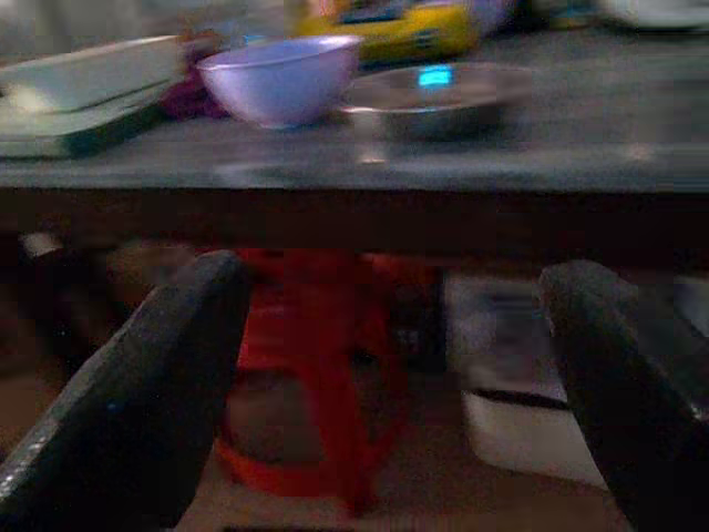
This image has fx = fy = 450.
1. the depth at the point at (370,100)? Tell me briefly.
Roughly 38.6 centimeters from the viewpoint.
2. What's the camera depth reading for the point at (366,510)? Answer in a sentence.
I'd say 81.8 centimeters.
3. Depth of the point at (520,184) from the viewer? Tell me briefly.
26.5 centimeters, roughly.
